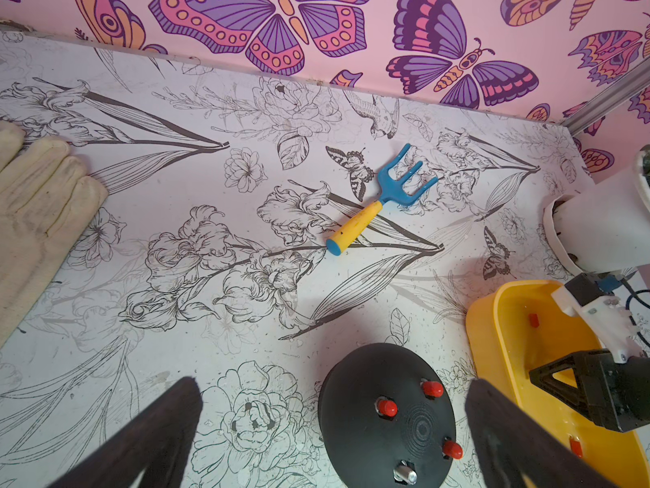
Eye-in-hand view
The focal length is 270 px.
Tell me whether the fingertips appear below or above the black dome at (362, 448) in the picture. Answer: Above
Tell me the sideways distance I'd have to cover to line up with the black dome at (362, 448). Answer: Right: 0.8 in
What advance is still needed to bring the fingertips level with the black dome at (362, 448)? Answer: ~2.0 in
